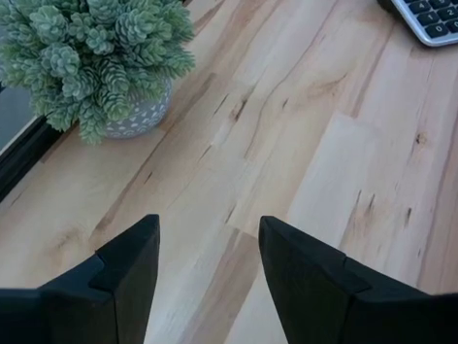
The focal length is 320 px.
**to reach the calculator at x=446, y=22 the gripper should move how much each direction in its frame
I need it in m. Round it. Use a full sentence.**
The move that takes the tool tip to the calculator at x=446, y=22, in its own frame, is 0.26 meters to the right, 0.10 meters up and 0.26 meters forward.

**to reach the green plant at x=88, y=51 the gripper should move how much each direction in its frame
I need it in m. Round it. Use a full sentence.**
The move that takes the tool tip to the green plant at x=88, y=51, in its own frame, is 0.08 meters to the left, 0.06 meters up and 0.14 meters forward.

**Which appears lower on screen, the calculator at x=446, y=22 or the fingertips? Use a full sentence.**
The fingertips are lower in the 2D image.

